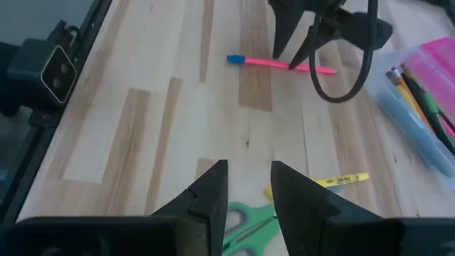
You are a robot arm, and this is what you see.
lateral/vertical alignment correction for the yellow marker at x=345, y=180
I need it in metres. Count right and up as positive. [0.13, -0.10]
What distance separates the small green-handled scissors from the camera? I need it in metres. 0.22
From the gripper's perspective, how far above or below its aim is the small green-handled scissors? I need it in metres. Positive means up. -0.12
